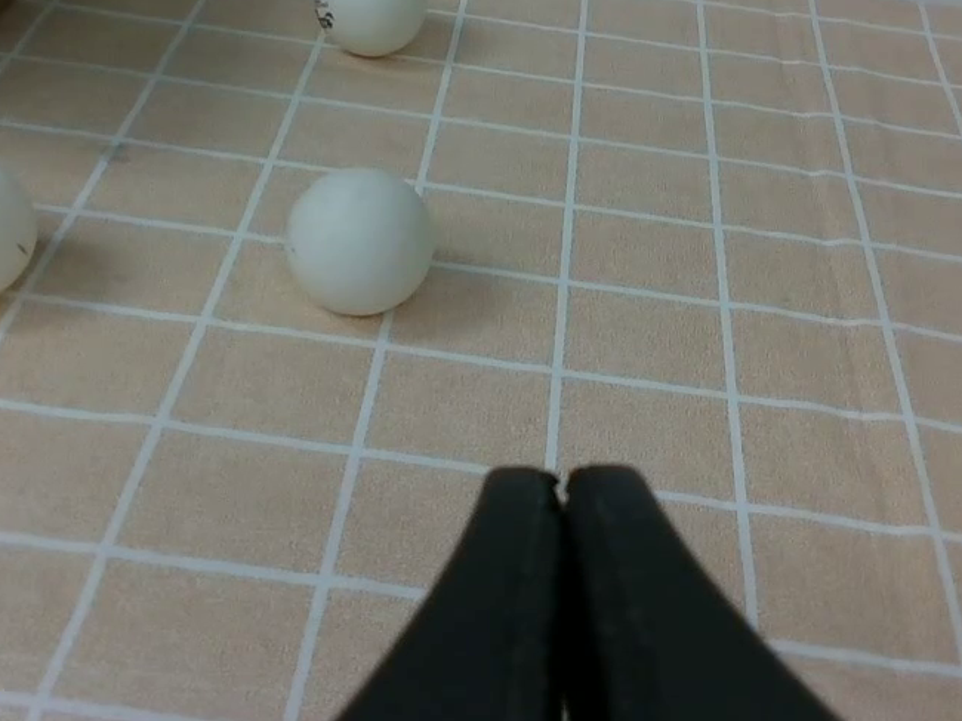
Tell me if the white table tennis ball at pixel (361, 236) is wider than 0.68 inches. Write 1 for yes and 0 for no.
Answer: 1
